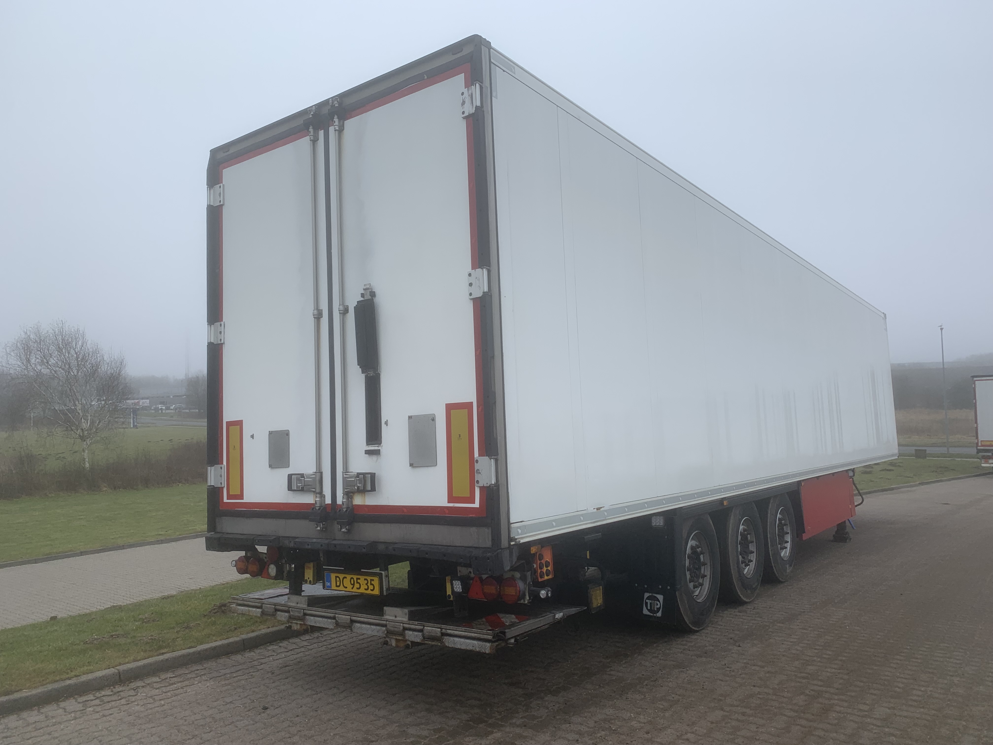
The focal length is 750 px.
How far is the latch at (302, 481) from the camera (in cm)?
490.0
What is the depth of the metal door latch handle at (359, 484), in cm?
456.2
